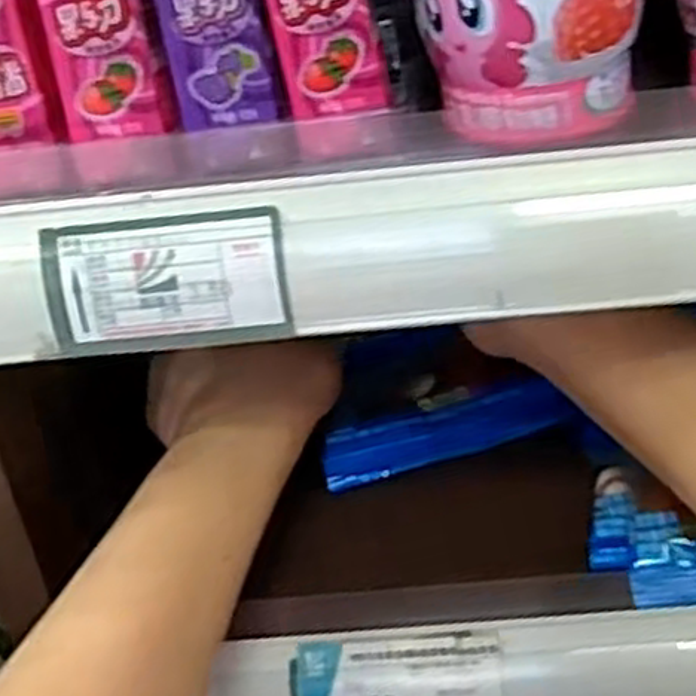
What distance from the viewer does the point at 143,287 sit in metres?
0.28

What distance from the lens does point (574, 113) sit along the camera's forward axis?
262 millimetres

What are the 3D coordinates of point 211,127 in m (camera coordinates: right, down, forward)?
(-0.037, -0.061, 0.275)

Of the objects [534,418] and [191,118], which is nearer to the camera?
[191,118]

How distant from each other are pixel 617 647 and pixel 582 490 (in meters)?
0.07

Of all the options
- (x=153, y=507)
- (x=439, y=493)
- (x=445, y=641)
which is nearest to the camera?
(x=153, y=507)

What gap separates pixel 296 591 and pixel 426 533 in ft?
0.18

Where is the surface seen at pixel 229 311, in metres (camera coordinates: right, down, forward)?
(-0.031, -0.011, 0.279)

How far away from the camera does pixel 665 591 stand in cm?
34.6

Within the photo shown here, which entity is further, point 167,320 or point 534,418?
point 534,418

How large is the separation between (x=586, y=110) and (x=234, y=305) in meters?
0.11

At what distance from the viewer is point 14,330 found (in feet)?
0.95

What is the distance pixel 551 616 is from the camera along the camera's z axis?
1.161 ft

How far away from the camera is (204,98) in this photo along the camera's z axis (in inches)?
10.73

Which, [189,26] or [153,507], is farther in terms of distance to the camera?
[153,507]

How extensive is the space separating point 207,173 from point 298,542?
0.581ft

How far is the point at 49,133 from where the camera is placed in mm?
281

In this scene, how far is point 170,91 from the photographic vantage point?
27.3 cm

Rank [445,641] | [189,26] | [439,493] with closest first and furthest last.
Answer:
[189,26] < [445,641] < [439,493]

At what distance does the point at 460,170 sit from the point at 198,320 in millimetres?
82

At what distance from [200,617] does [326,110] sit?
5.97 inches

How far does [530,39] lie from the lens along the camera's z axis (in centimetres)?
24.8

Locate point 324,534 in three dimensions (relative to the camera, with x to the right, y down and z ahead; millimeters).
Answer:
(-8, 71, 407)
